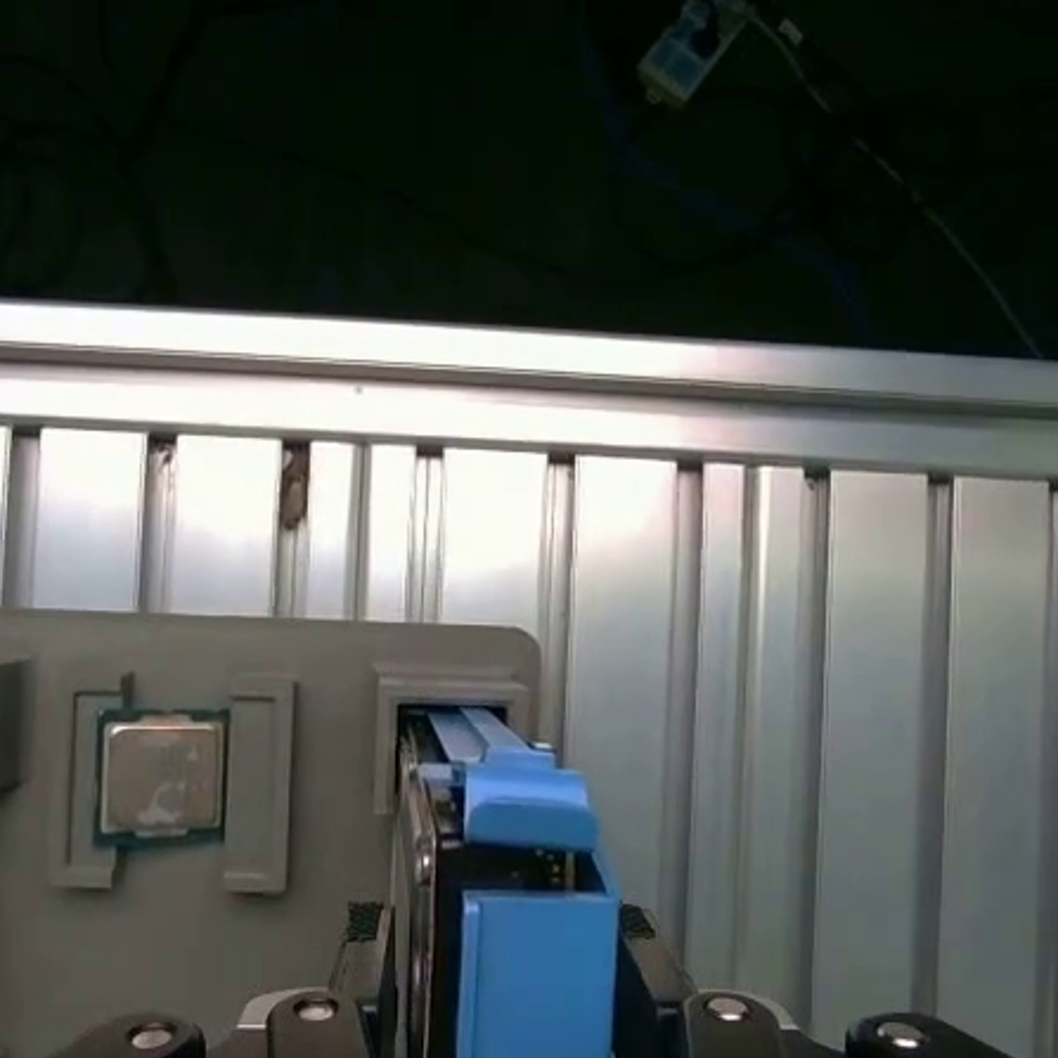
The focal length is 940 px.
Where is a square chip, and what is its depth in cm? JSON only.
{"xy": [159, 758], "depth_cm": 25.9}
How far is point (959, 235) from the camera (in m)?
1.147
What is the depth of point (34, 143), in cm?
109.4
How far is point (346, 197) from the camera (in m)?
1.103
